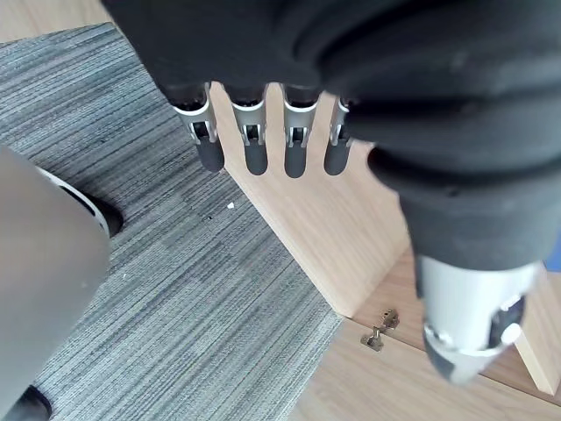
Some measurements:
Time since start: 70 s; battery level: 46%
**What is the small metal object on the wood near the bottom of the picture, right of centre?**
A hinge

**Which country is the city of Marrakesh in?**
Morocco

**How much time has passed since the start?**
70 s have passed since the start.

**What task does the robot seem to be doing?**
It seems to be reaching toward or working at an open wooden cabinet.

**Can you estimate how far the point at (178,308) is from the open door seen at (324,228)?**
37.9 cm

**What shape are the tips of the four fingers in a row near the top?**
They are narrow and elongated with rounded ends.

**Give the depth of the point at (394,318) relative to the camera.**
60.1 cm

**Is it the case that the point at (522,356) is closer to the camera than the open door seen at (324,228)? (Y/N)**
Y

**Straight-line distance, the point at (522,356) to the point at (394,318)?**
29.1 cm

